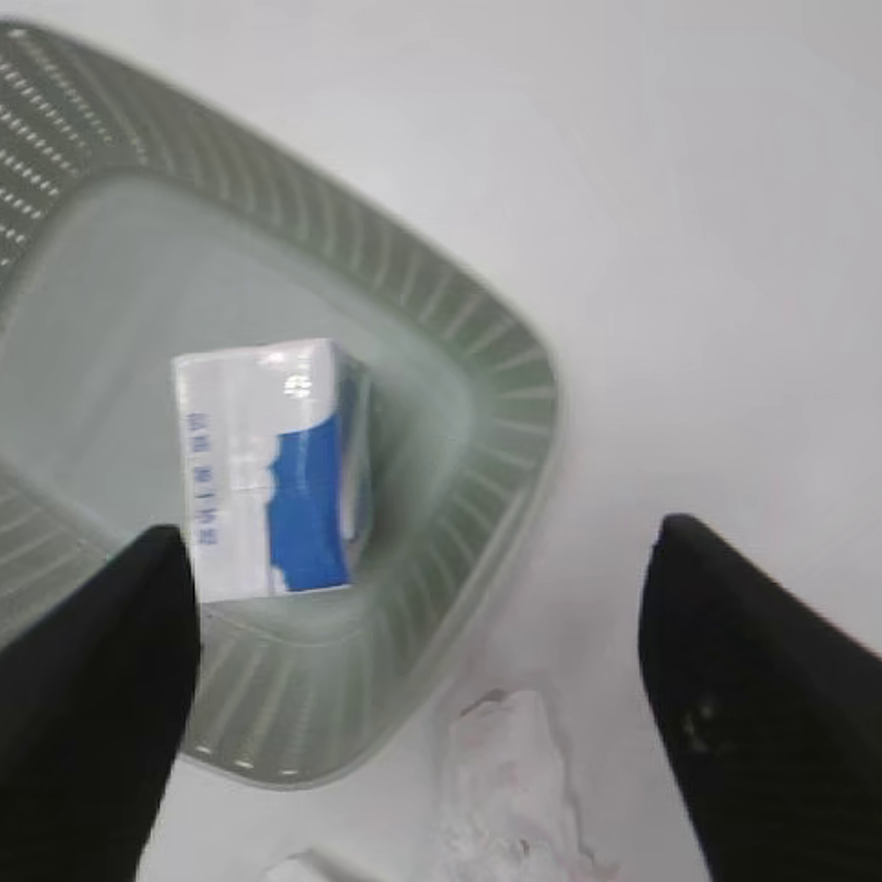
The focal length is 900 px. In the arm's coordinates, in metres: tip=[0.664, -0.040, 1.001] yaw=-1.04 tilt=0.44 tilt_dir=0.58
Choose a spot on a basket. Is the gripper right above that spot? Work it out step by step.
Basket: pixel (68, 228)
Going straight down, the gripper lands at: (428, 491)
Error right in the image ~ -0.118 m
Error up in the image ~ 0.088 m
Image right, in the arm's axes = (cos(yaw), sin(yaw)) = (cos(-1.04), sin(-1.04)) = (0.506, -0.862)
Image up, in the arm's axes = (-sin(yaw), cos(yaw)) = (0.862, 0.506)
Move = error right * image right + error up * image up = -0.118 * (0.506, -0.862) + 0.088 * (0.862, 0.506) = (0.016, 0.146) m
Target = tip + move = (0.664, -0.040) + (0.016, 0.146) = (0.680, 0.106) m
Distance to move = sqrt(0.016**2 + 0.146**2) = 0.147 m
Lined up (within 0.02 m)? 0.147 >= 0.02, so no
